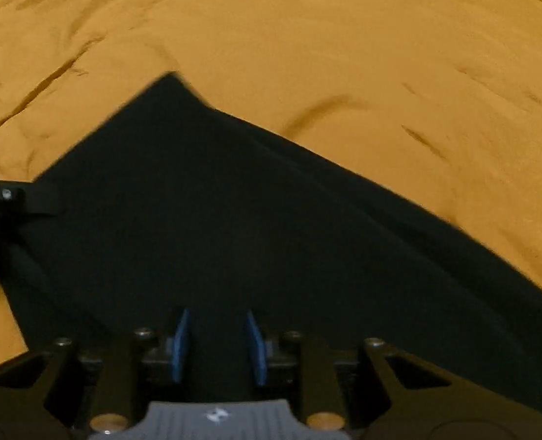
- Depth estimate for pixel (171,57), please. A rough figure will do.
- 28 cm
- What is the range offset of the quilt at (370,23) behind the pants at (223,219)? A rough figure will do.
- 20 cm
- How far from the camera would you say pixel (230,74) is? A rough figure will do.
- 27 cm
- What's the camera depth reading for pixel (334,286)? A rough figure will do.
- 15 cm
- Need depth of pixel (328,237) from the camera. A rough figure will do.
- 16 cm
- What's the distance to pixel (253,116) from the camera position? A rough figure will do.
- 24 cm
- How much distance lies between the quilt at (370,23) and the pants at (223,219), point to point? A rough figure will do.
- 33 cm
